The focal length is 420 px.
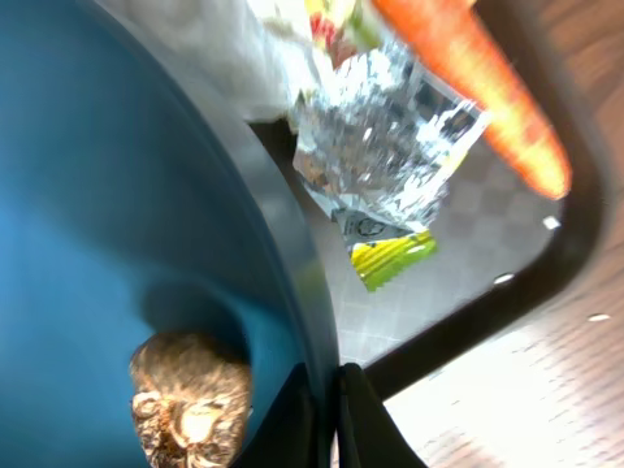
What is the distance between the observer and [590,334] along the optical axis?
193 millimetres

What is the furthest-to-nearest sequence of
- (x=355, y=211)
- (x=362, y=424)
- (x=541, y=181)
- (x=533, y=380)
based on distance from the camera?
(x=533, y=380), (x=541, y=181), (x=355, y=211), (x=362, y=424)

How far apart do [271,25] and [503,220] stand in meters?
0.124

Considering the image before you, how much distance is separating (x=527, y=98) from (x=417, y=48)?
49 millimetres

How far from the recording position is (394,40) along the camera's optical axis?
5.81 inches

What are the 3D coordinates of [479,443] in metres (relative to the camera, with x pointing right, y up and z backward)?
(0.082, -0.103, -0.203)

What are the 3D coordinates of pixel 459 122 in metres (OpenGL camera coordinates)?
(0.054, 0.041, -0.153)

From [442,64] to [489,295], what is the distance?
10.2cm

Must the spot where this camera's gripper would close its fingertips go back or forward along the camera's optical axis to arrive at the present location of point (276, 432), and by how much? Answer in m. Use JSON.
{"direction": "back", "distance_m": 0.032}

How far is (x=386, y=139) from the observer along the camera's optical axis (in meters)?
0.154

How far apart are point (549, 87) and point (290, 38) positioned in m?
0.103

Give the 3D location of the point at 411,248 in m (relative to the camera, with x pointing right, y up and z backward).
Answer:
(0.031, -0.005, -0.129)

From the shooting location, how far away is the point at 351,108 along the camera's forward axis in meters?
0.153

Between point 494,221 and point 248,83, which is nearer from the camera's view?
point 248,83

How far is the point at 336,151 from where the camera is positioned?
0.505 feet

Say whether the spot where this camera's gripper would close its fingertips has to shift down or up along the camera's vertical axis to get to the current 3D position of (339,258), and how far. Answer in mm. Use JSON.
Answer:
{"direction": "up", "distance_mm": 23}

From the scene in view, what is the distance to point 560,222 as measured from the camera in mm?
181

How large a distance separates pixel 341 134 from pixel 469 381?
13.2 cm

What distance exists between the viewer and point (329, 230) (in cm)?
18.4

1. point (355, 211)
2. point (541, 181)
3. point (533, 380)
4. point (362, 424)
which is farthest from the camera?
point (533, 380)

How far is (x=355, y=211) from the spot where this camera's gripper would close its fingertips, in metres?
0.063

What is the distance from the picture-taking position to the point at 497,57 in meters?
0.153

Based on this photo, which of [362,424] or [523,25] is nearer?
[362,424]

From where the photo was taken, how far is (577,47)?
6.76 inches

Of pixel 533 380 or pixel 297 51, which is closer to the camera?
pixel 297 51

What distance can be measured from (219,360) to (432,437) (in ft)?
0.425

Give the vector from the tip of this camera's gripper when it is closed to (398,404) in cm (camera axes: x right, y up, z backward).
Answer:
(3.9, -4.8, -10.5)
